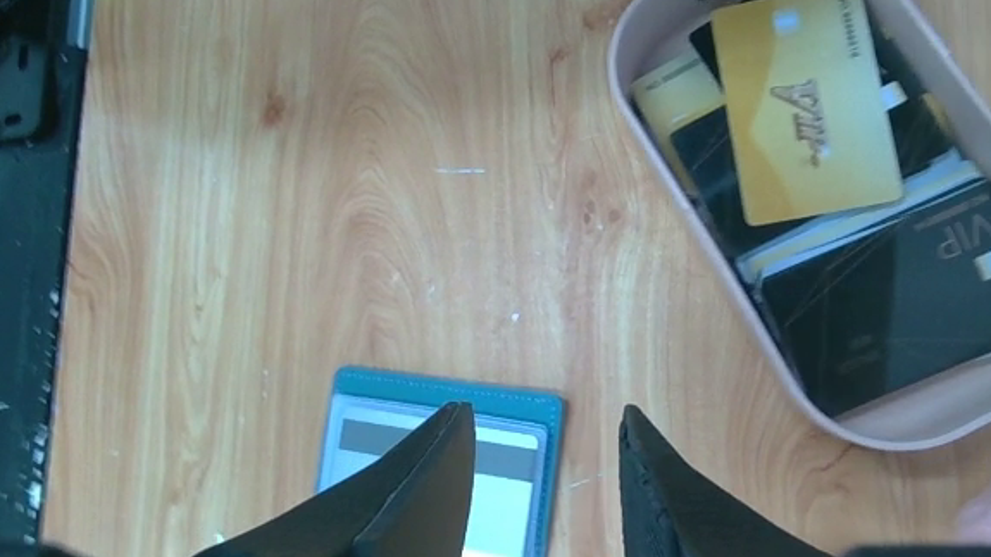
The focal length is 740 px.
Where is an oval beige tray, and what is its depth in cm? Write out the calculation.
Position in the image: (922, 416)
Endpoints: (719, 271), (985, 105)
Span in pixels = √((985 - 719)² + (271 - 105)²) = 314 px
Real span ≈ 10.6 cm
Depth = focal length × real span / span in pixels = 740 × 10.6 / 314 = 25.0 cm
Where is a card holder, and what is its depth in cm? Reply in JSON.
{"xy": [385, 399], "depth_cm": 31.0}
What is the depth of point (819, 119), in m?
0.264
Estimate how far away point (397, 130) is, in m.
0.338
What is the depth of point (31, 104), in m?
0.380
